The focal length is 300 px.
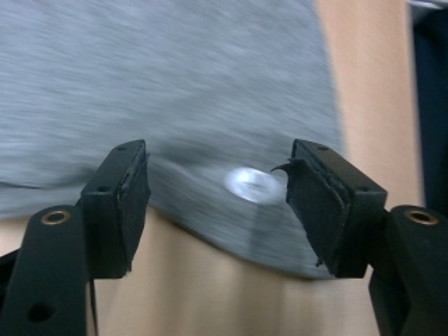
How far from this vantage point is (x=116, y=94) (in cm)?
15.2

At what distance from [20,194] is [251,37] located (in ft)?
0.49

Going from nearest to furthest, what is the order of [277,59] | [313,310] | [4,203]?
[4,203] < [313,310] < [277,59]

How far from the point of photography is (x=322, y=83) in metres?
0.19

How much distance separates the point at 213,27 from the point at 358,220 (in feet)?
0.47

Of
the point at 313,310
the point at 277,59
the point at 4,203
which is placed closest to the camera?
the point at 4,203

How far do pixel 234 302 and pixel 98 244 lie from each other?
0.298ft

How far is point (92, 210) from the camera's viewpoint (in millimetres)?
71

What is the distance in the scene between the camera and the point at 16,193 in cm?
13.0

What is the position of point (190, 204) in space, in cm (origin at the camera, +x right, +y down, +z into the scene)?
(-1.5, 1.7, 13.7)

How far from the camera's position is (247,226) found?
137 millimetres

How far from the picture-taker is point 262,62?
0.18m

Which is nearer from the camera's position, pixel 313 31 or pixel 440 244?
pixel 440 244

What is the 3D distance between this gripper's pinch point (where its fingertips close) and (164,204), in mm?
42

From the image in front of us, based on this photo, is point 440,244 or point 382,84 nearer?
point 440,244

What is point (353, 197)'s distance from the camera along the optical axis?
76mm

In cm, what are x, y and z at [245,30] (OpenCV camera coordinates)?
(1.3, -8.2, 18.3)

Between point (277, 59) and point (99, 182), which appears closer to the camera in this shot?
point (99, 182)

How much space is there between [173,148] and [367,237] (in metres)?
0.09

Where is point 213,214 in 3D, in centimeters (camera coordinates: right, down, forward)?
(-0.5, 2.1, 13.6)

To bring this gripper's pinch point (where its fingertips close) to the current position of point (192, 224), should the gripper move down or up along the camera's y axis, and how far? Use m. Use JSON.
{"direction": "down", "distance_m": 0.023}

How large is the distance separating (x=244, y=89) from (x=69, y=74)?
93 mm

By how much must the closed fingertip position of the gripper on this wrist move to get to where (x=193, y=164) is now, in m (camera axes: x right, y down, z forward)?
(-0.014, -0.004, 0.032)

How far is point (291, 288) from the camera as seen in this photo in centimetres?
15.1

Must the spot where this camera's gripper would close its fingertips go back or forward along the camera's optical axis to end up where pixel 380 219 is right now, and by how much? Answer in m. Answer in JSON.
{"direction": "back", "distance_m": 0.035}

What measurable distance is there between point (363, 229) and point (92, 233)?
67 millimetres

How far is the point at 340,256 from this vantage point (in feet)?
0.26
